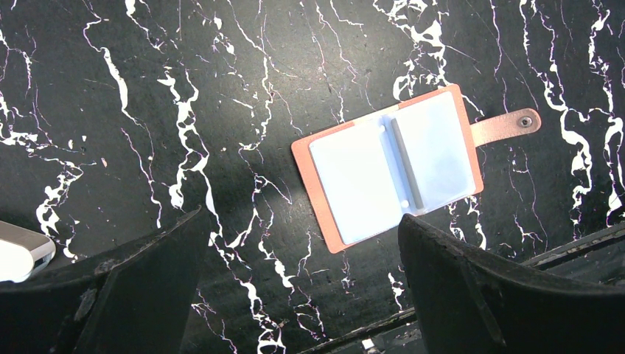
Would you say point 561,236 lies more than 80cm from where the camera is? No
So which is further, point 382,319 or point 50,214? Point 382,319 is farther.
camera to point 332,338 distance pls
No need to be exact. Looks like 31cm.
